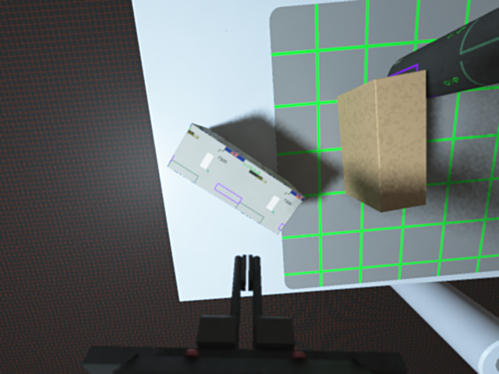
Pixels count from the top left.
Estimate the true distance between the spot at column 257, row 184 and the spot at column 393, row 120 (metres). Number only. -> 0.134
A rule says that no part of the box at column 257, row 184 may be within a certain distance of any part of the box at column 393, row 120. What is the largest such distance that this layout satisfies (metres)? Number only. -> 0.072
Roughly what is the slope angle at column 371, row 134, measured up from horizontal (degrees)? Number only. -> 90
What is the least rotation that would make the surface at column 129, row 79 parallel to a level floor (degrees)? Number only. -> 0
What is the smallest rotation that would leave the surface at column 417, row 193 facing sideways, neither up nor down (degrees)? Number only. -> 90
